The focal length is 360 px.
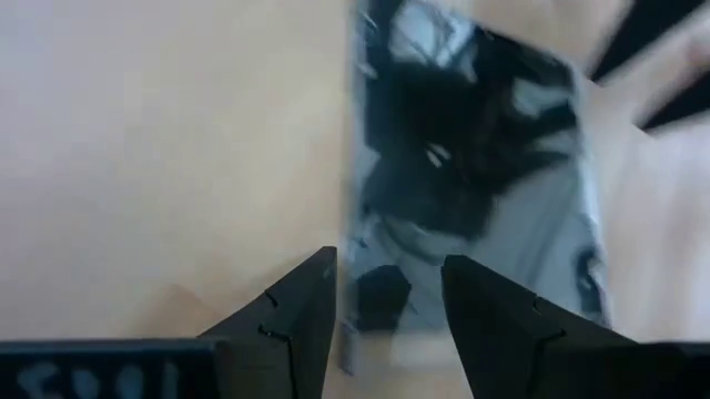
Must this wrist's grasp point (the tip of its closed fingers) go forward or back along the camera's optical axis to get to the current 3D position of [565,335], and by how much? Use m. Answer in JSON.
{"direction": "back", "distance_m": 0.050}

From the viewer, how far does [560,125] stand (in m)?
0.180

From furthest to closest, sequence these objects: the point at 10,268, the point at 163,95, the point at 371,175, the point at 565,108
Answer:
1. the point at 565,108
2. the point at 371,175
3. the point at 163,95
4. the point at 10,268

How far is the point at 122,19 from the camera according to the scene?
9.9 cm

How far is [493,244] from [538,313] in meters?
0.082

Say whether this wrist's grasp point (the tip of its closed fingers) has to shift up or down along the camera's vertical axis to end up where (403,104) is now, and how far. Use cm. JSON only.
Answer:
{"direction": "up", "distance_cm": 5.9}

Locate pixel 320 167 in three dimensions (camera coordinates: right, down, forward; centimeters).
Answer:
(-1.3, -1.2, 12.0)

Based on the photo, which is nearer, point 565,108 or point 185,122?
point 185,122

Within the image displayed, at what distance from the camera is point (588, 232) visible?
17.4cm

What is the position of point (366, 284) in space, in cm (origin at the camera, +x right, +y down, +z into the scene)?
(0.3, 2.7, 11.8)

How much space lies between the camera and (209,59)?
110mm

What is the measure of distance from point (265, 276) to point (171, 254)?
0.085 ft

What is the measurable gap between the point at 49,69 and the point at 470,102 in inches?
5.72

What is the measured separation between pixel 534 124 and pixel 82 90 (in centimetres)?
17.6

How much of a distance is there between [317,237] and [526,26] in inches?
6.30

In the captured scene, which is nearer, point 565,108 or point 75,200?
point 75,200

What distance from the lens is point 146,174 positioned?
0.315 feet

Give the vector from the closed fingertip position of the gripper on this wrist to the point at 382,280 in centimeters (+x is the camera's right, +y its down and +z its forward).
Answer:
(-0.2, 0.7, 1.2)

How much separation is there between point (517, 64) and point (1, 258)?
20.2 centimetres

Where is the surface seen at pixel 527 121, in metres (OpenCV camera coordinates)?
(0.081, -0.039, 0.171)

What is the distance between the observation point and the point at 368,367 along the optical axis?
0.367 feet

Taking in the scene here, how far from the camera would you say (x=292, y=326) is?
0.203ft

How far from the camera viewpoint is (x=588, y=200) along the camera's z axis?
17.8 centimetres

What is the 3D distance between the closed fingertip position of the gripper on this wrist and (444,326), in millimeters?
38

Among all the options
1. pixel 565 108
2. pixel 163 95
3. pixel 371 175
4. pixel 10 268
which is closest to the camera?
pixel 10 268

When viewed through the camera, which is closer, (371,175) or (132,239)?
(132,239)

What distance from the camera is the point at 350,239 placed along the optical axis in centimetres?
11.9
